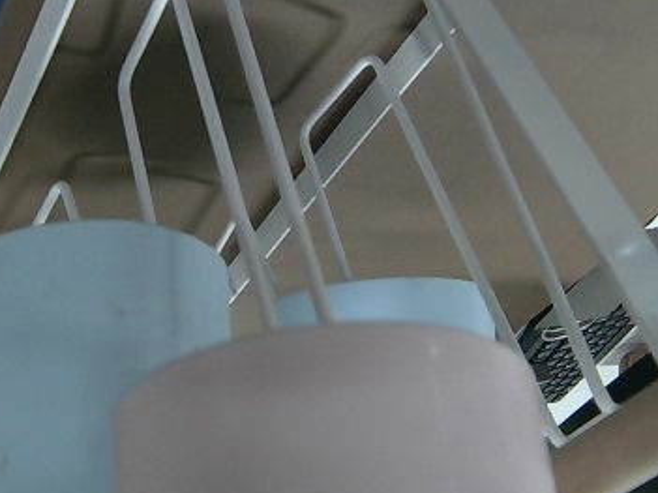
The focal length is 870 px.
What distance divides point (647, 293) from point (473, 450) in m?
0.060

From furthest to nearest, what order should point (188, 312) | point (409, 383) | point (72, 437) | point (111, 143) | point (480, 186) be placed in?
1. point (480, 186)
2. point (111, 143)
3. point (188, 312)
4. point (72, 437)
5. point (409, 383)

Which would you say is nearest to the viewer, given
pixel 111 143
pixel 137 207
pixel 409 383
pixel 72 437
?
pixel 409 383

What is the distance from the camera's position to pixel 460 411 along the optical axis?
0.384ft

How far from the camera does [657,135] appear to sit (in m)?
0.435

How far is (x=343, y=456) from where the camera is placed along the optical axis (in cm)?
10.9

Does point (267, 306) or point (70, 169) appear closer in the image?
point (267, 306)

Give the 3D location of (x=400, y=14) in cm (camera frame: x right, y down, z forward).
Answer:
(2.4, -7.7, 28.9)

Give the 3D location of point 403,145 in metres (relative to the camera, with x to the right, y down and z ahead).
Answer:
(0.031, -0.042, 0.362)

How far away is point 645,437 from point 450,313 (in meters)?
0.106

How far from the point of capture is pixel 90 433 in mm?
169

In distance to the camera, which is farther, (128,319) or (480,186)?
(480,186)

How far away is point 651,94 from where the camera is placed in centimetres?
40.1

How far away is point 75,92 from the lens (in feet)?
0.875

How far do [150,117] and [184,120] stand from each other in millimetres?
12

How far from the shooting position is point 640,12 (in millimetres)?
346

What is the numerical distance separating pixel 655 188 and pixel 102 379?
38.7 centimetres

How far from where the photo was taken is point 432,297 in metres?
0.256

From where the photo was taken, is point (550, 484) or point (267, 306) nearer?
point (550, 484)

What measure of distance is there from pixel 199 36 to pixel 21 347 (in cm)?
12.8

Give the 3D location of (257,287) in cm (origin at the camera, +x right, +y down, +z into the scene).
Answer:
(-1.5, 0.9, 18.4)

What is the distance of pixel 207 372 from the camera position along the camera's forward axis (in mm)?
116

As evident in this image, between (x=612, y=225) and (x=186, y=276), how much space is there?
90mm
